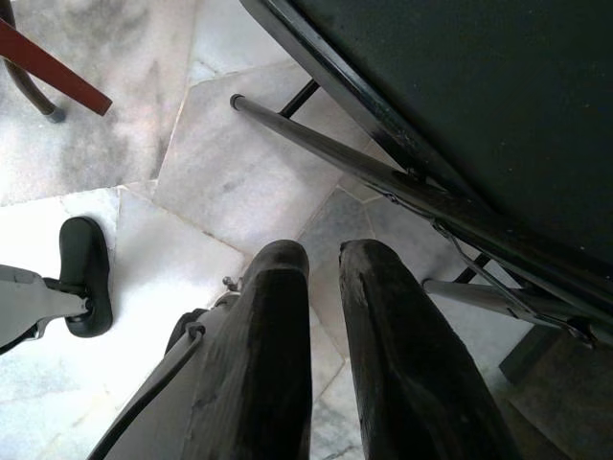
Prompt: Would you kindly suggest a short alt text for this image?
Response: Downward view past dark gripper fingers

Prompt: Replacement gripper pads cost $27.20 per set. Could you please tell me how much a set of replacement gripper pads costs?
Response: $27.20 per set

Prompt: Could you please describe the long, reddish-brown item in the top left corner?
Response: It is a straight, reddish-brown bar that looks like part of a piece of furniture.

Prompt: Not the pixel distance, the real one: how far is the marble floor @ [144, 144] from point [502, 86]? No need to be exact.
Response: 56 cm

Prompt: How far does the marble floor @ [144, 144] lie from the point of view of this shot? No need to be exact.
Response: 63 cm

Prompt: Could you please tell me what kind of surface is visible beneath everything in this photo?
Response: It is a floor of pale, irregularly shaped stone slabs that look like marble.

